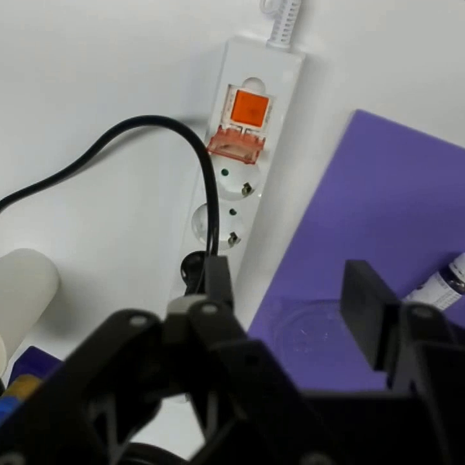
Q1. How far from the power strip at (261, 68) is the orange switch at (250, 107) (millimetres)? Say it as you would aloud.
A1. Twenty-six millimetres

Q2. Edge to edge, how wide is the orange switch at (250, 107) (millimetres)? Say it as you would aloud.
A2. Twenty-two millimetres

